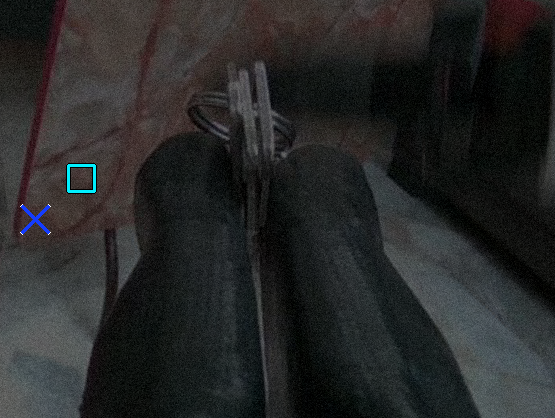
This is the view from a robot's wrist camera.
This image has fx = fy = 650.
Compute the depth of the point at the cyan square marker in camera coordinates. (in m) 0.851 m.
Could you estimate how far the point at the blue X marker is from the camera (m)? 0.836 m.
